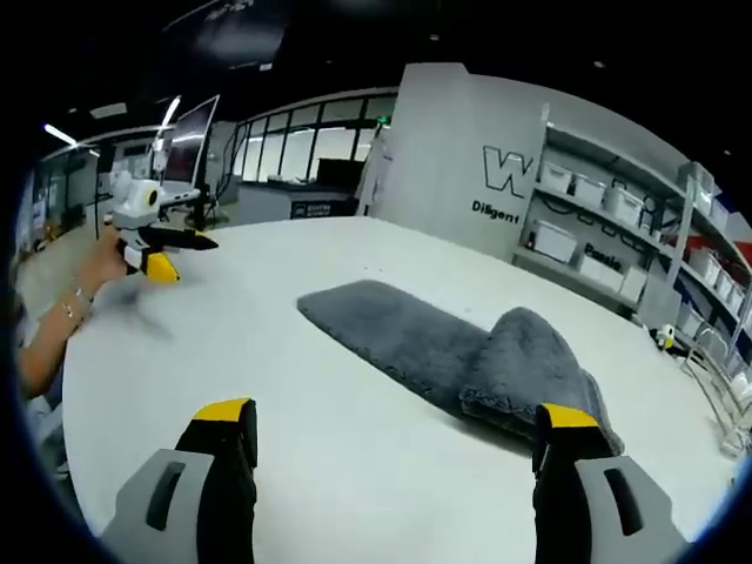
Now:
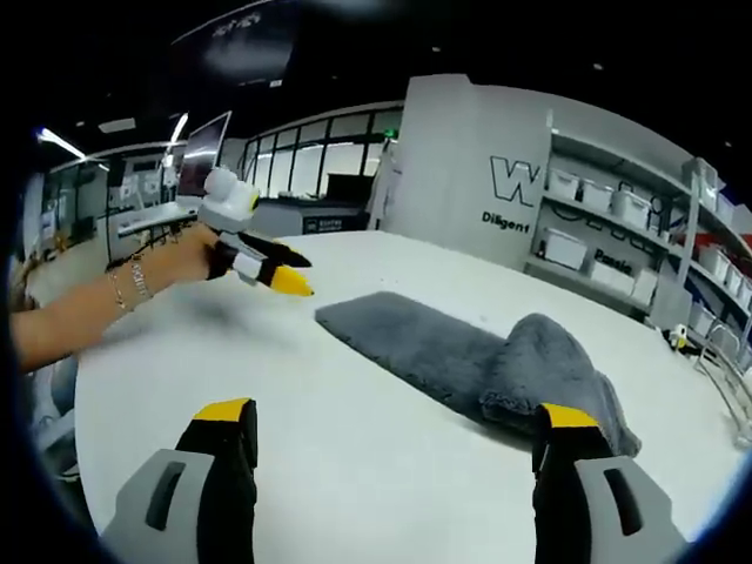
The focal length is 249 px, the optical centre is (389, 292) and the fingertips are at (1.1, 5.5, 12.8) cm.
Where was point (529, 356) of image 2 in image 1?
[512, 352]
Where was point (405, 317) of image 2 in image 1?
[389, 307]
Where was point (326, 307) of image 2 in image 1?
[308, 295]
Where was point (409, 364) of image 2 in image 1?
[390, 357]
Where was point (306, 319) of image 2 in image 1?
[287, 307]
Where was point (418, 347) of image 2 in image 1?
[400, 338]
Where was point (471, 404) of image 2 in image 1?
[451, 399]
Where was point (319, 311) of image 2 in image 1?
[300, 300]
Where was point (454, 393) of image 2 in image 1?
[434, 387]
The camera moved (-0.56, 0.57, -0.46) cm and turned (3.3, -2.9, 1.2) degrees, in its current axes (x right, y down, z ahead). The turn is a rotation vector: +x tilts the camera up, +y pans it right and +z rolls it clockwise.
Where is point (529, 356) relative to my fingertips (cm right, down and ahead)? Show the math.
Same point in image 1: (512, 352)
Lens distortion: too large to triangulate
Depth ≈ 23.7 cm
Right of the camera ≈ 15.4 cm
Down from the camera ≈ 7.1 cm
From the fingertips = (right, down, depth) − fingertips = (15.4, 7.1, 23.7) − (1.1, 5.5, 12.8) = (14.3, 1.6, 10.9) cm
Between the fingers? no
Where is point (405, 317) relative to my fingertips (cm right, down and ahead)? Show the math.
Same point in image 1: (389, 307)
Lens distortion: small
Without the rotation = (389, 307) rotated by (-3.3, 2.9, -1.2) degrees = (402, 321)
Disparity in y = 321 − 317 = 4 px, too small to triangulate
Depth ≈ 37.9 cm
Right of the camera ≈ 2.6 cm
Down from the camera ≈ 3.9 cm
From the fingertips = (right, down, depth) − fingertips = (2.6, 3.9, 37.9) − (1.1, 5.5, 12.8) = (1.5, -1.6, 25.1) cm
Between the fingers? no
